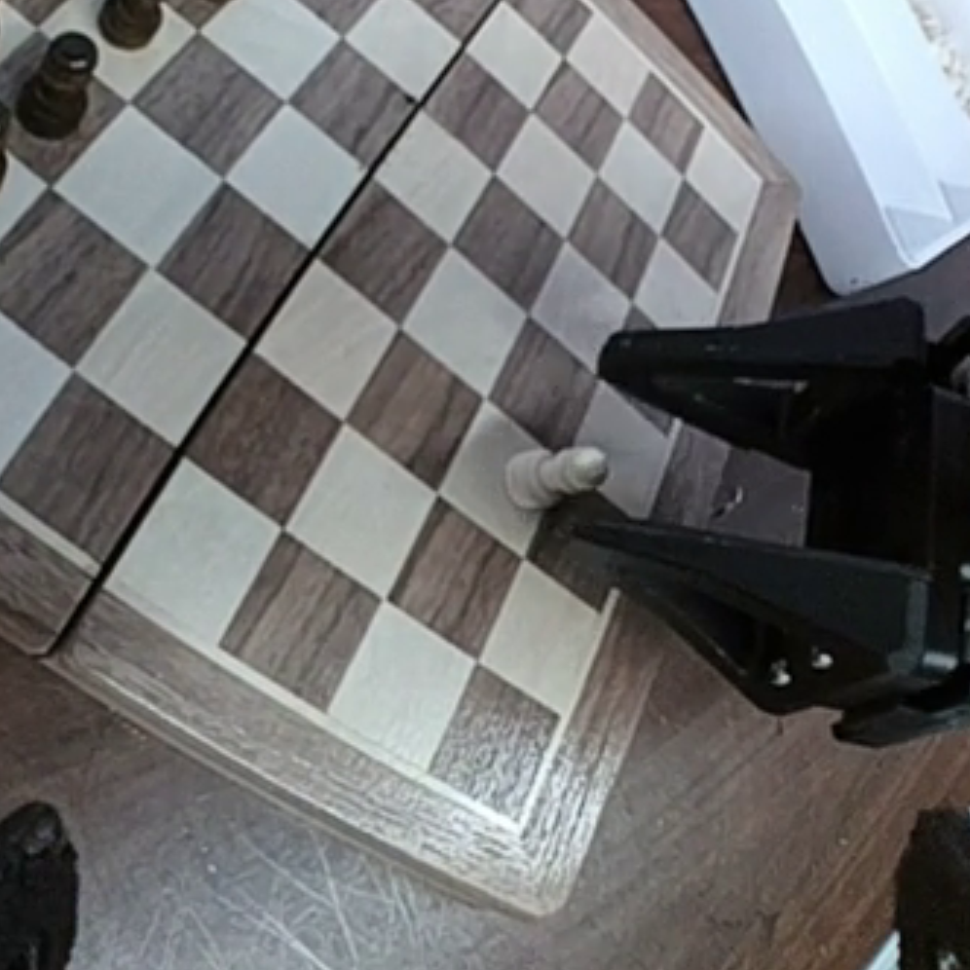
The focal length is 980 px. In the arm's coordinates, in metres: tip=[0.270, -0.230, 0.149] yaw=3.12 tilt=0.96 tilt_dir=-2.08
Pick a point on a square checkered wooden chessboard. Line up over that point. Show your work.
Square checkered wooden chessboard: at (92, 302)
Where the gripper would land: (144, 788)
Error right in the picture: about -0.030 m
Error up in the picture: about 0.102 m
Picture right, in the arm's axes = (cos(yaw), sin(yaw)) = (cos(3.12), sin(3.12)) = (-1.000, 0.022)
Picture up, in the arm's axes = (-sin(yaw), cos(yaw)) = (-0.022, -1.000)
Move = error right * picture right + error up * picture up = -0.030 * (-1.000, 0.022) + 0.102 * (-0.022, -1.000) = (0.028, -0.103) m
New position = tip + move = (0.270, -0.230) + (0.028, -0.103) = (0.298, -0.333) m
Length of the move = sqrt(0.028^2 + (-0.103)^2) = 0.107 m
Lined up before moving (within 0.02 m)? 0.107 >= 0.02, so no
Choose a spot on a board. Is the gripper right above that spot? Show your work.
Board: at (208, 390)
Where the gripper would land: (144, 788)
Error right in the picture: about 0.000 m
Error up in the picture: about 0.089 m
Picture right, in the arm's axes = (cos(yaw), sin(yaw)) = (cos(3.12), sin(3.12)) = (-1.000, 0.022)
Picture up, in the arm's axes = (-sin(yaw), cos(yaw)) = (-0.022, -1.000)
Move = error right * picture right + error up * picture up = 0.000 * (-1.000, 0.022) + 0.089 * (-0.022, -1.000) = (-0.002, -0.089) m
New position = tip + move = (0.270, -0.230) + (-0.002, -0.089) = (0.268, -0.319) m
Length of the move = sqrt((-0.002)^2 + (-0.089)^2) = 0.089 m
Lined up (within 0.02 m)? 0.089 >= 0.02, so no
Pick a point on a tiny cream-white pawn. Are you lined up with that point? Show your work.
Tiny cream-white pawn: at (541, 477)
Where the gripper would land: (144, 788)
Error right in the picture: about 0.089 m
Error up in the picture: about 0.083 m
Picture right, in the arm's axes = (cos(yaw), sin(yaw)) = (cos(3.12), sin(3.12)) = (-1.000, 0.022)
Picture up, in the arm's axes = (-sin(yaw), cos(yaw)) = (-0.022, -1.000)
Move = error right * picture right + error up * picture up = 0.089 * (-1.000, 0.022) + 0.083 * (-0.022, -1.000) = (-0.091, -0.081) m
New position = tip + move = (0.270, -0.230) + (-0.091, -0.081) = (0.179, -0.311) m
Length of the move = sqrt((-0.091)^2 + (-0.081)^2) = 0.122 m
Lined up (within 0.02 m)? 0.122 >= 0.02, so no
